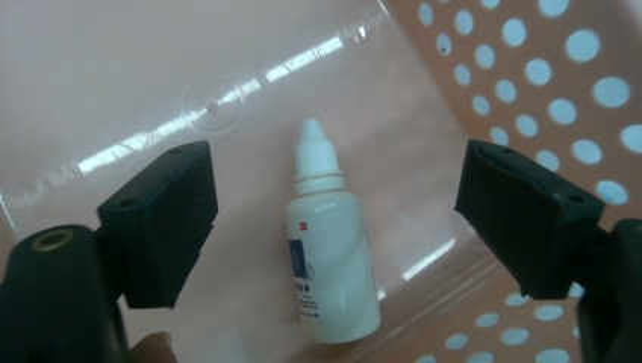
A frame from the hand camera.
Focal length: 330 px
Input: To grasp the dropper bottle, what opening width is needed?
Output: 29 mm
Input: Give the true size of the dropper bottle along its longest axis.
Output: 84 mm
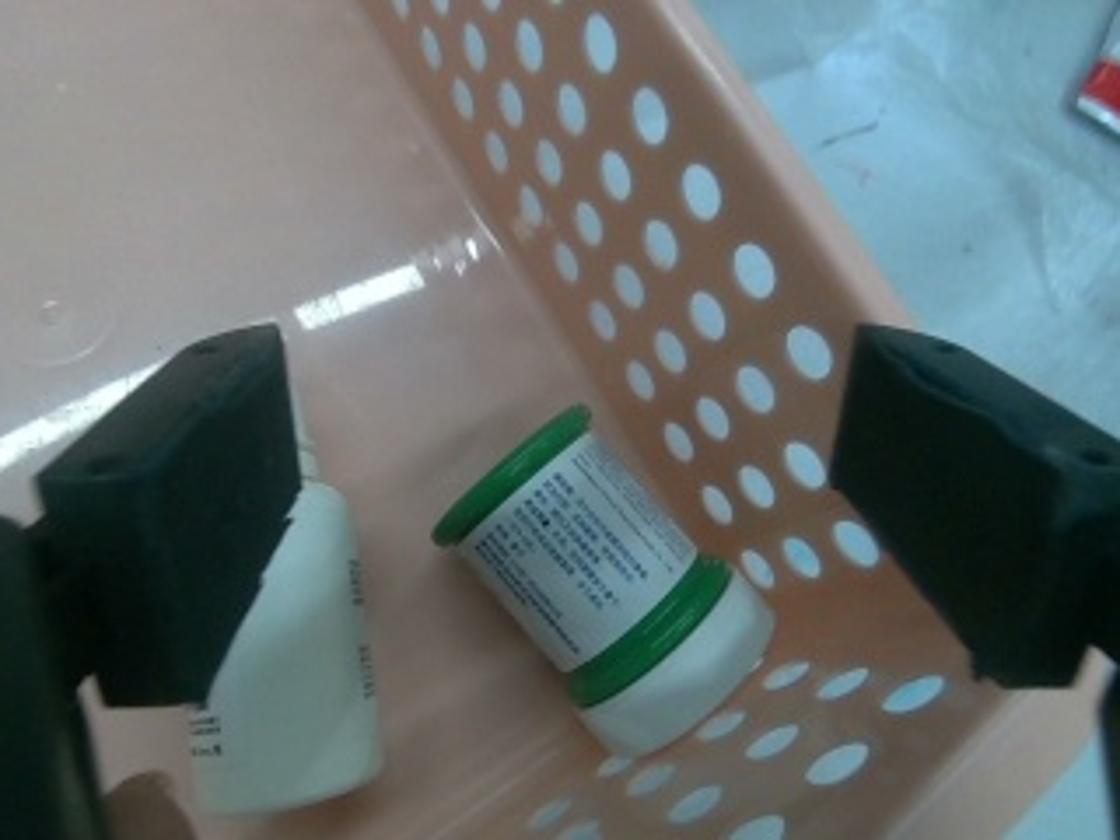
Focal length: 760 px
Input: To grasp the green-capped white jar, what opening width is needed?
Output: 33 mm
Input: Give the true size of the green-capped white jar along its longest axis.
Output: 55 mm
